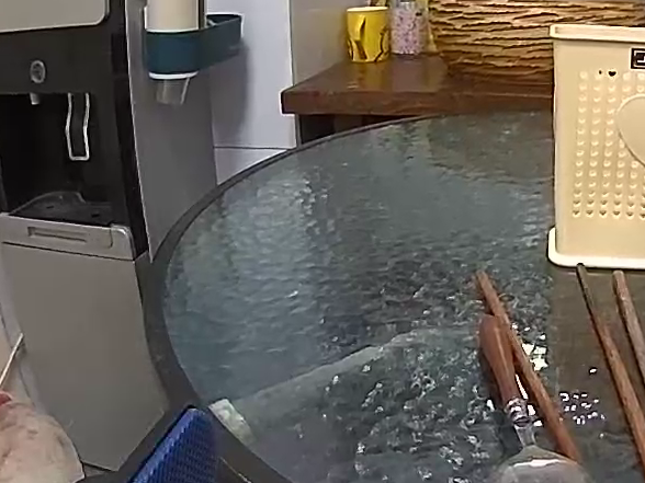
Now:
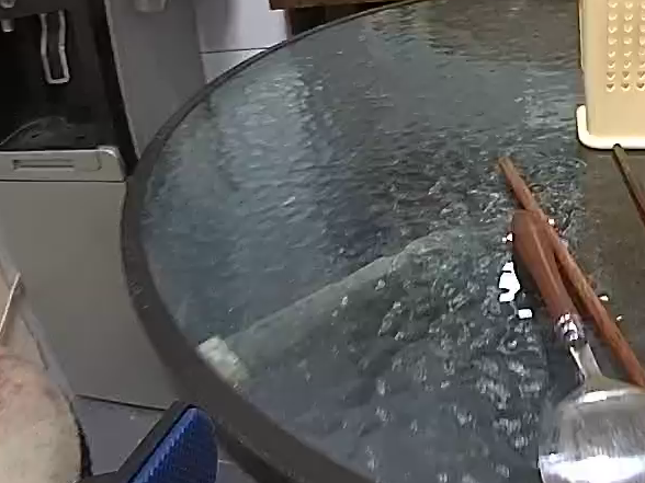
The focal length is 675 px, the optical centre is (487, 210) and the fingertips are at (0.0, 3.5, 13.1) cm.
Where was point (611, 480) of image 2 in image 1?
out of view
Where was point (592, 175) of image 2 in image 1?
[556, 289]
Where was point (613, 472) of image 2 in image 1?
out of view
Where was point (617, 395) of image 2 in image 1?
[549, 464]
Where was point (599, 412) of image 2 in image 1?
[531, 474]
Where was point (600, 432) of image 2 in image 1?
out of view
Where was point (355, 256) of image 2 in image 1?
[347, 345]
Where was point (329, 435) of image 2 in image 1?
[315, 482]
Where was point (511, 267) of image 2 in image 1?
[476, 361]
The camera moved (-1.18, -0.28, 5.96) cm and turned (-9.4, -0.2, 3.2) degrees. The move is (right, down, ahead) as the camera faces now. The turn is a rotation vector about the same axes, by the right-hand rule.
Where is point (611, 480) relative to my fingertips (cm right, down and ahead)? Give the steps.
Same point in image 1: out of view, so can't triangulate
Estimated depth ≈ 18.4 cm
Right of the camera ≈ 3.6 cm
Down from the camera ≈ 7.9 cm
From the fingertips = (right, down, depth) − fingertips = (3.6, 7.9, 18.4) − (0.0, 3.5, 13.1) = (3.6, 4.4, 5.3) cm
Between the fingers? no
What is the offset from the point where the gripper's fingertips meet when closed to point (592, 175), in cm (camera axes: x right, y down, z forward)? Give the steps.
Same point in image 1: (556, 289)
Lens distortion: small
Without the rotation = (556, 289) rotated by (9.4, 0.2, -3.2) degrees = (559, 174)
Parallax in x = 559 − 592 = -33 px
Pixels from centre = 559 − 487 = 72 px
Depth = (focal length × move right − pixels from centre × move ahead) / parallax = (675 × (-1.18) − 72 × 5.96) / (-33) = (-796.5 − 429.12) / (-33) = -1225.62 / (-33) = 37.1 cm
Right of the camera = (x − centre x) × depth / focal length = (592 − 487) × 37.1 / 675 = 5.8 cm
Down from the camera = (y − centre y) × depth / focal length = (175 − 210) × 37.1 / 675 = -1.9 cm
From the fingertips = (right, down, depth) − fingertips = (5.8, -1.9, 37.1) − (0.0, 3.5, 13.1) = (5.8, -5.4, 24.0) cm
Between the fingers? no
